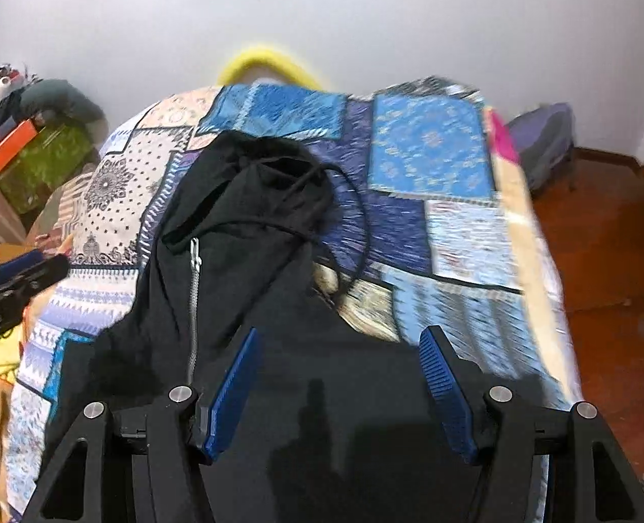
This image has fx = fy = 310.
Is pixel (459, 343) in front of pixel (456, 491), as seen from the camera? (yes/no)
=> no
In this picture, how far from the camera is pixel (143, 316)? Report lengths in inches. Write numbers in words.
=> ten inches
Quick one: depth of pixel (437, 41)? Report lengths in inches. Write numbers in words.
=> thirty-five inches
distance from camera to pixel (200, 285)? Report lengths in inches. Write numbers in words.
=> nine inches
